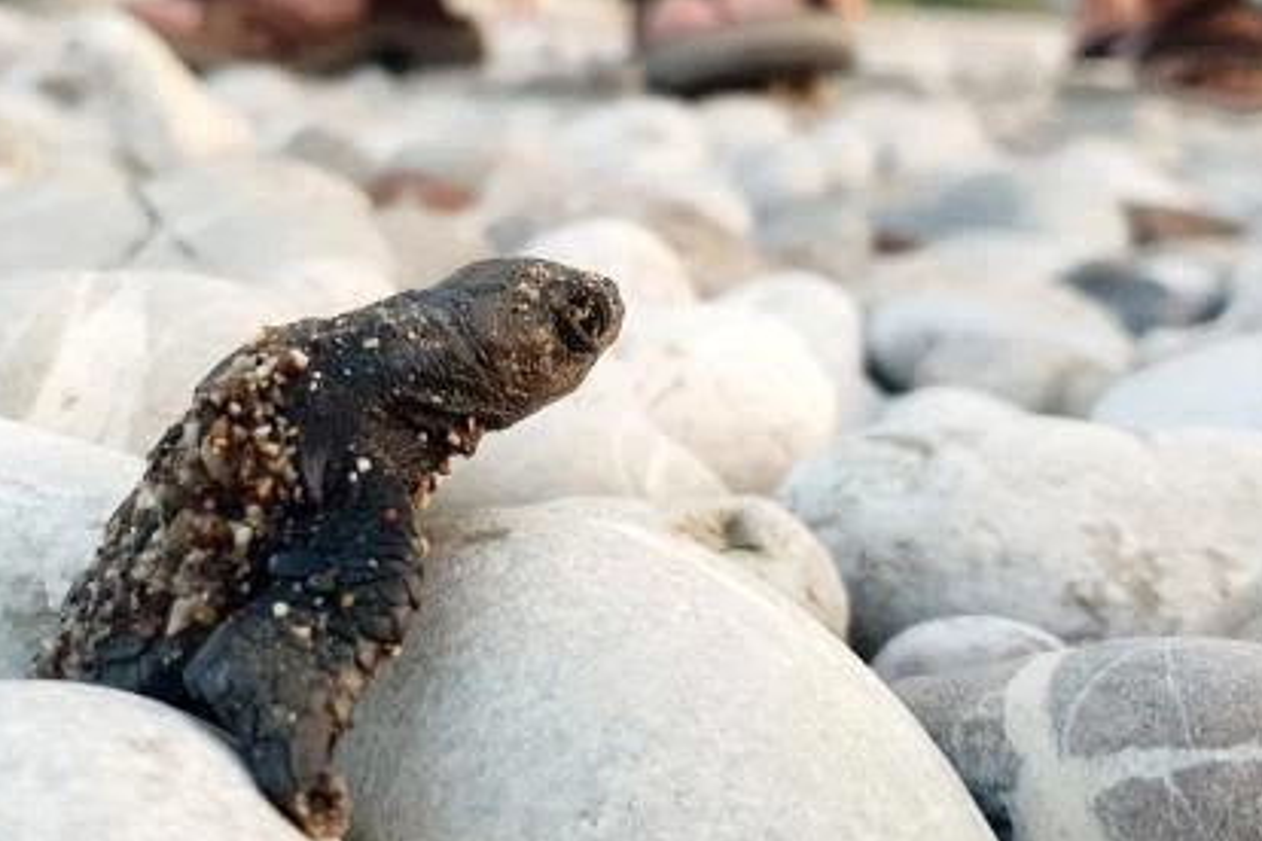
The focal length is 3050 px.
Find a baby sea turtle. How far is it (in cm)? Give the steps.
Location: (315, 510)
Opposite edges: (156, 693), (528, 260)
Span in the image = sqrt((528 - 156)**2 + (693 - 260)**2) = 571 px
Real span ~ 4.6 cm
Distance from the camera = focal length * real span / span in the image = 3050 * 4.6 / 571 = 24.6 cm
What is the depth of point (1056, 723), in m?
0.252
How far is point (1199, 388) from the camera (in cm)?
36.8
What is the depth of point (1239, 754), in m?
0.242
